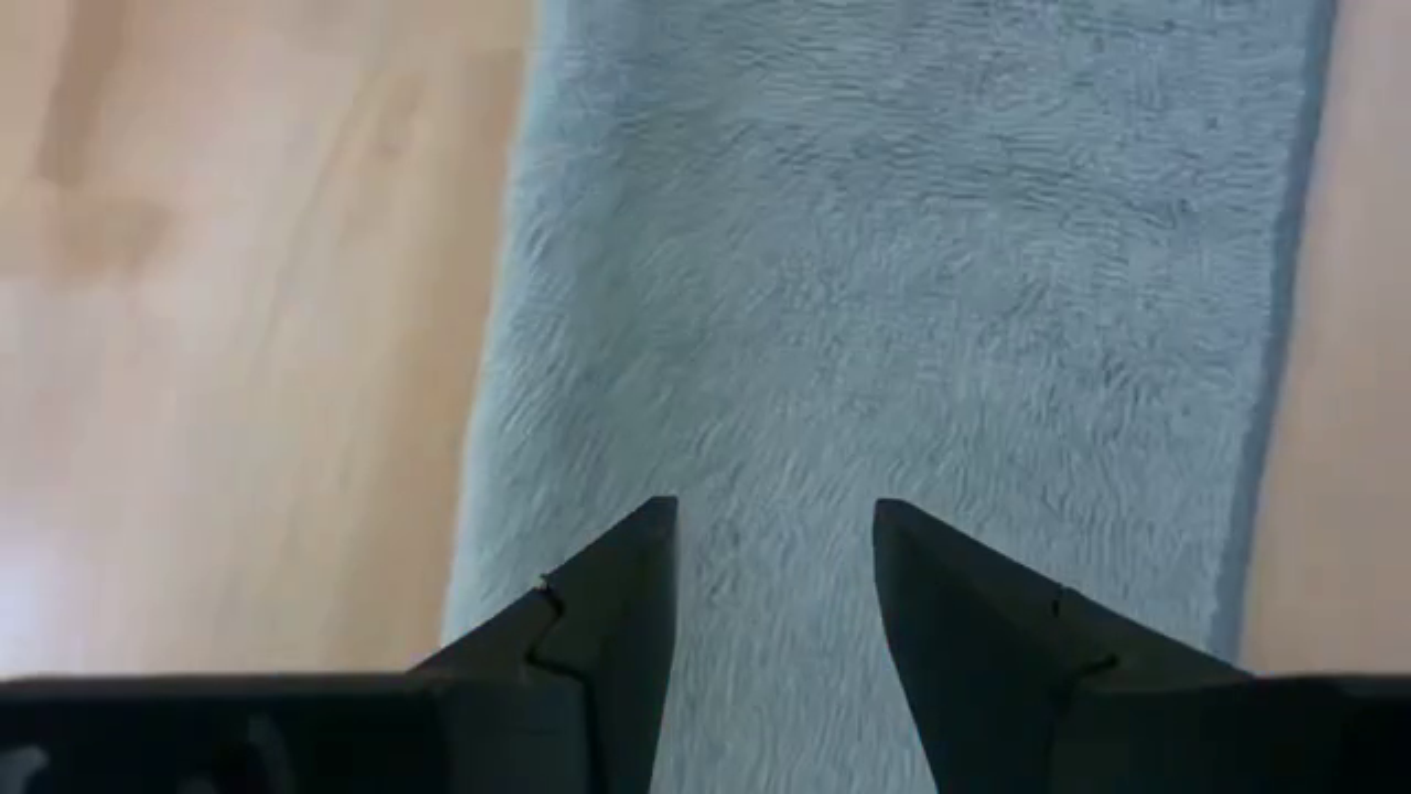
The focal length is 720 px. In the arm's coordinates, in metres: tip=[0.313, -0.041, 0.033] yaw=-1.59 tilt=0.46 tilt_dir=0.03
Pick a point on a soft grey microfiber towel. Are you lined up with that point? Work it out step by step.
Soft grey microfiber towel: at (905, 221)
Spot straight below the gripper: (768, 518)
Offset right in the image ≈ 0.028 m
Offset up in the image ≈ 0.058 m
Image right, in the arm's axes = (cos(yaw), sin(yaw)) = (cos(-1.59), sin(-1.59)) = (-0.019, -1.000)
Image up, in the arm's axes = (-sin(yaw), cos(yaw)) = (1.000, -0.019)
Move = offset right × image right + offset up × image up = 0.028 × (-0.019, -1.000) + 0.058 × (1.000, -0.019) = (0.057, -0.029) m
Target = tip + move = (0.313, -0.041) + (0.057, -0.029) = (0.370, -0.070) m
Length of the move = √(0.057² + (-0.029)²) = 0.064 m
Lined up (within 0.02 m)? 0.064 ≥ 0.02, so no
